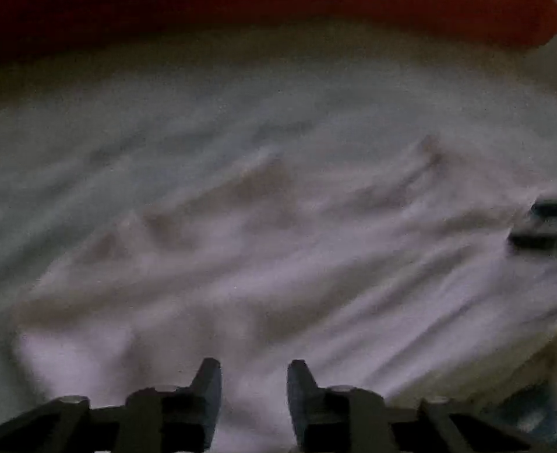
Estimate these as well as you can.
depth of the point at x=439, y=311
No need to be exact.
Measured from the camera, the point at x=439, y=311 is 0.24 metres away.

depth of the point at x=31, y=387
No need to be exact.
Measured from the camera, the point at x=31, y=387 is 0.17 metres away.

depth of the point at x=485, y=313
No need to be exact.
Measured from the camera, the point at x=485, y=313 is 0.24 metres away.

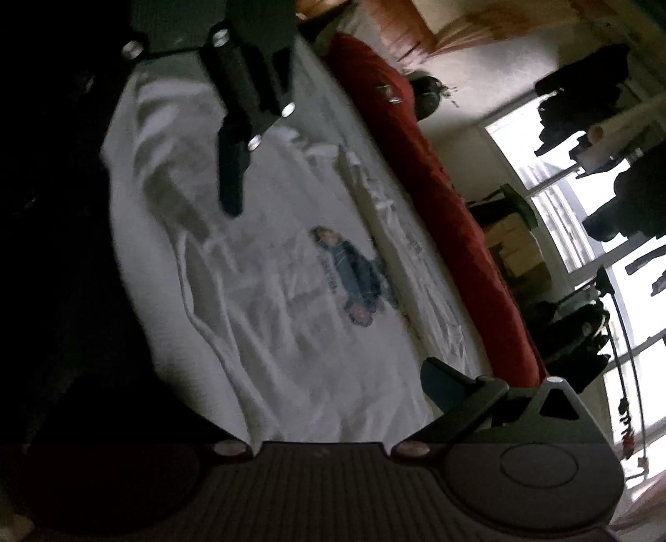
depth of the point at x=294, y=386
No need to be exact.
Measured from the camera, the point at x=294, y=386 is 0.18 metres away.

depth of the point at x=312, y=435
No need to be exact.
Measured from the camera, the point at x=312, y=435 is 0.17 metres away.

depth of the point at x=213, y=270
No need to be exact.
Measured from the camera, the point at x=213, y=270 is 0.17 metres away.

